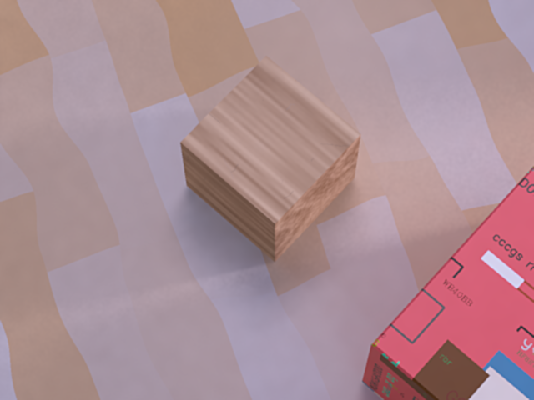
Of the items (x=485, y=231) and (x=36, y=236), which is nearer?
(x=485, y=231)

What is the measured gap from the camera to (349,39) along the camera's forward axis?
59.3cm

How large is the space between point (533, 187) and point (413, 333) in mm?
64

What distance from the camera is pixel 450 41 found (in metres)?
0.59

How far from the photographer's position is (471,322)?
0.50 meters

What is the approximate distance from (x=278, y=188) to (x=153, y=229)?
0.202 feet

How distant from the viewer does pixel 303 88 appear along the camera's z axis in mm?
540

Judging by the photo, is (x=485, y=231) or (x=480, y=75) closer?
(x=485, y=231)

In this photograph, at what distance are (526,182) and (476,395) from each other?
7.3 cm

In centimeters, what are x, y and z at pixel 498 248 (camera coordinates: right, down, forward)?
(7.4, 1.6, 51.0)

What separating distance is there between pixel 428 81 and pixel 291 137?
7.8cm

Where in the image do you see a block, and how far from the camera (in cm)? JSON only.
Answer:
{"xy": [270, 157], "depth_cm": 53.1}

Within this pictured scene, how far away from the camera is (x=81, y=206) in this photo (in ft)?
1.88

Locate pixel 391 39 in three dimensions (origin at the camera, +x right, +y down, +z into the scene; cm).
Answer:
(4.7, -6.0, 59.3)

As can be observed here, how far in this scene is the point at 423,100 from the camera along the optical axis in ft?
1.92

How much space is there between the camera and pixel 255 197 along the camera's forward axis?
0.53 m

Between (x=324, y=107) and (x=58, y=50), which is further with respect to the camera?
(x=58, y=50)

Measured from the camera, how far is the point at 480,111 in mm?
583
